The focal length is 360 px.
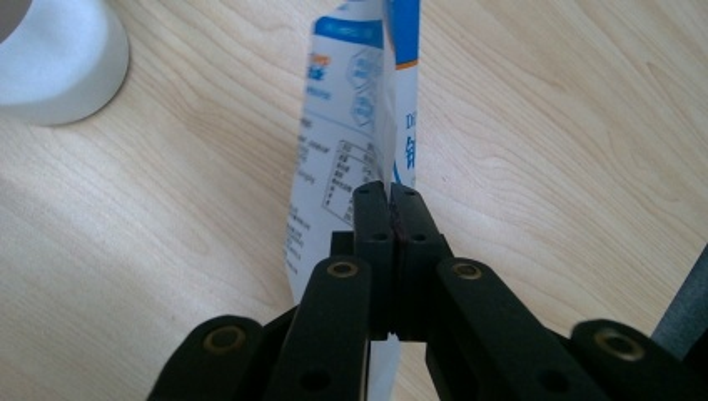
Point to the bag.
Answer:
(349, 151)

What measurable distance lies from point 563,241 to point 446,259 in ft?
0.689

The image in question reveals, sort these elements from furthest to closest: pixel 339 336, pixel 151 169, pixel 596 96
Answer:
pixel 596 96 > pixel 151 169 > pixel 339 336

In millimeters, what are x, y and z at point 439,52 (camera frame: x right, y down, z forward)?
(56, -95, 233)

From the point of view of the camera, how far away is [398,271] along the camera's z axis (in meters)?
0.083

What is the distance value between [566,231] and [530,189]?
1.57 inches

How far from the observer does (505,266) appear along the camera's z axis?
239 mm

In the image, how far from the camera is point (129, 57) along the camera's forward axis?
19.9 cm

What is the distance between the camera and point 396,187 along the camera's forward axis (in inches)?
4.78

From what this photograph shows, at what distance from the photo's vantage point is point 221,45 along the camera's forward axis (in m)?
0.208

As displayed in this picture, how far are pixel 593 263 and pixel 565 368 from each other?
245mm

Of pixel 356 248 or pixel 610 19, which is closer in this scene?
pixel 356 248

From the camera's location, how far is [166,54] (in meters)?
0.203

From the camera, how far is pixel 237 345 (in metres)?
0.056

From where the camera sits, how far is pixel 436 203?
0.756 feet

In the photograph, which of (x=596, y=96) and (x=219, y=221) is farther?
(x=596, y=96)

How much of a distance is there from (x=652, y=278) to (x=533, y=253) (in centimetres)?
9.8

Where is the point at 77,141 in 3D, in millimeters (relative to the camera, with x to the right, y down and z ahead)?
(-148, -32, 194)
